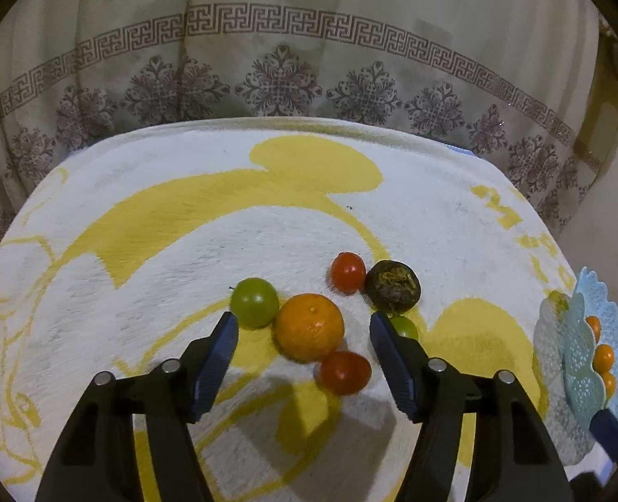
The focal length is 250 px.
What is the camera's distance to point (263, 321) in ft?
0.472

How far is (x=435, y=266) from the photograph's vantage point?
202 mm

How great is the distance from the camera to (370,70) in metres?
0.329

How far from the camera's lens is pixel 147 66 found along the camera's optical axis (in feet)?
0.842

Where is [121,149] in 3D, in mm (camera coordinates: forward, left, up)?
(246, 245, 134)

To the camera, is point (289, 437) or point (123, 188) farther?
point (123, 188)

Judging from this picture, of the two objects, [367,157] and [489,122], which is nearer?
[367,157]

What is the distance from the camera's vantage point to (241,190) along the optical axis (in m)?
0.223

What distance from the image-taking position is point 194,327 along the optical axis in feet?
0.468

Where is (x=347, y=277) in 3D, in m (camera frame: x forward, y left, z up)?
(0.167, -0.025, -0.018)

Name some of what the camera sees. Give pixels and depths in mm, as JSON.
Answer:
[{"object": "red tomato", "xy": [345, 372], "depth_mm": 121}, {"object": "green fruit", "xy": [254, 301], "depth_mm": 140}, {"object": "orange", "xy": [309, 327], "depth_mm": 129}]

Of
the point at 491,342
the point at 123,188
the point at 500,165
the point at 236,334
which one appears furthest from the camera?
the point at 500,165

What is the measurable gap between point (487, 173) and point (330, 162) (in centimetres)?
28.4

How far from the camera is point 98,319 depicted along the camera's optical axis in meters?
0.124

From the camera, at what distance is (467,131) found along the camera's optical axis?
16.96 inches

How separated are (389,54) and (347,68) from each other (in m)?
0.079

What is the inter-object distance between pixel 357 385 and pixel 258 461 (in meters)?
0.071

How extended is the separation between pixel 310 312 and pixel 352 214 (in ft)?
0.391
